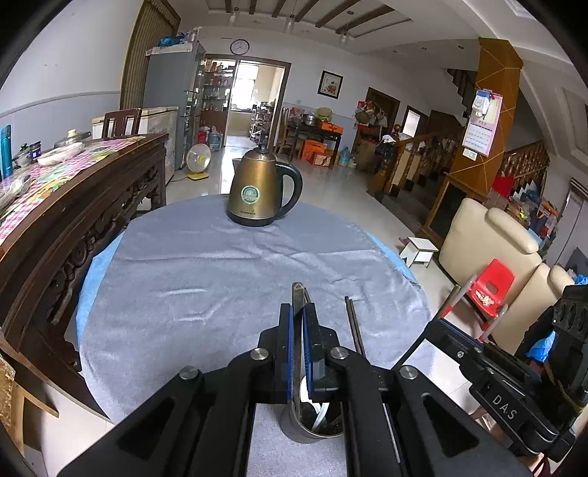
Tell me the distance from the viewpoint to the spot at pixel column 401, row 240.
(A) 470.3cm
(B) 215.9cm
B
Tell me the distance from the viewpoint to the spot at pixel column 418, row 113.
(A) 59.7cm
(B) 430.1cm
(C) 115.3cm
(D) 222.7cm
B
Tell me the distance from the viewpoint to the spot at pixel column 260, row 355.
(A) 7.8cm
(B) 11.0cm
A
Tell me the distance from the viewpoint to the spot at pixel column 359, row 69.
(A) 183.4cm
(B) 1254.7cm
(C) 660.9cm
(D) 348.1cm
D
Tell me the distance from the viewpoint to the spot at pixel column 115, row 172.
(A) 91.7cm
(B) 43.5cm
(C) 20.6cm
B
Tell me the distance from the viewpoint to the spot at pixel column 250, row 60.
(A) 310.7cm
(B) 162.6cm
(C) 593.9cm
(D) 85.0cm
A
